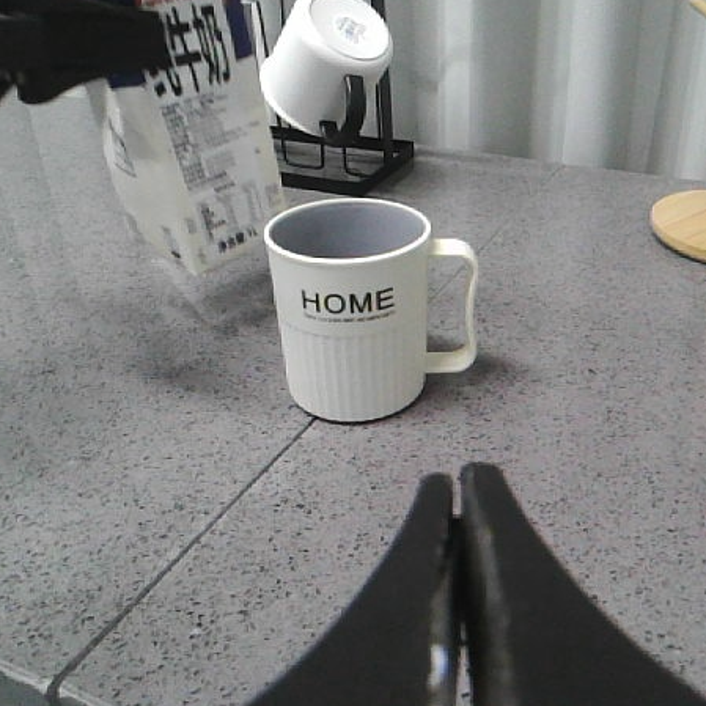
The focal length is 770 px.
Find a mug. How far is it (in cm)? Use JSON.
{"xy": [329, 263], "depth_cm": 35.3}
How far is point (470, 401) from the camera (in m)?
0.422
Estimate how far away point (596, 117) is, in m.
0.771
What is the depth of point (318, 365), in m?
0.387
